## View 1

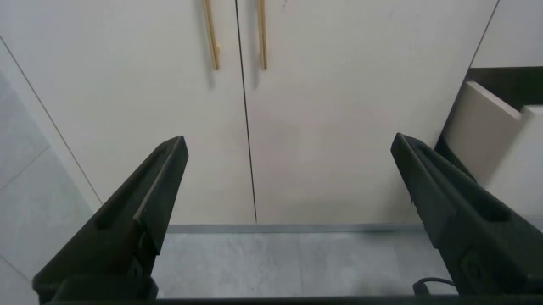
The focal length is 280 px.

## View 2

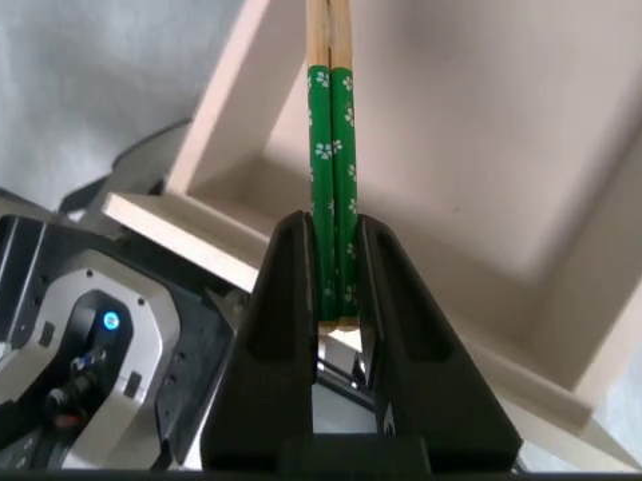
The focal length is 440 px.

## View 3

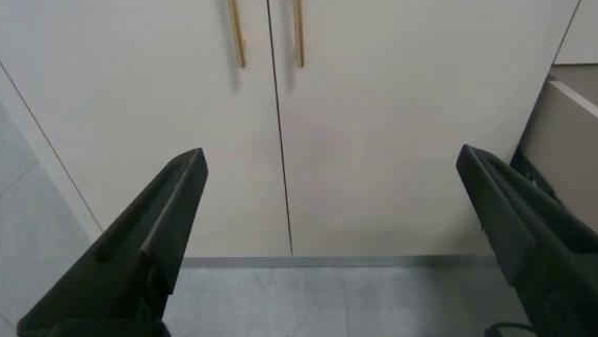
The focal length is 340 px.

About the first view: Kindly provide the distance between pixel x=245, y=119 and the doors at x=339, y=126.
19.3 cm

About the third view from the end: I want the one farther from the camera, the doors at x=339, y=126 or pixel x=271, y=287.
pixel x=271, y=287

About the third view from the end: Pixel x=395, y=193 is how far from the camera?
69.7 cm

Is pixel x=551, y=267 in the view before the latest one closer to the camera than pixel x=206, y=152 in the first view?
yes

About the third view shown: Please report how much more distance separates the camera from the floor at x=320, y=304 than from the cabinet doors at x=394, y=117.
22.9 cm

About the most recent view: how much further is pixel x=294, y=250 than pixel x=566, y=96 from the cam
26.9 cm

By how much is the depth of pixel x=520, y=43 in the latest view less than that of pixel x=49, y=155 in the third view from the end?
12.6 cm

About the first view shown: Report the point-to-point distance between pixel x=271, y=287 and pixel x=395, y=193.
40.5 cm

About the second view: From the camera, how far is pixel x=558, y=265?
43.6 cm

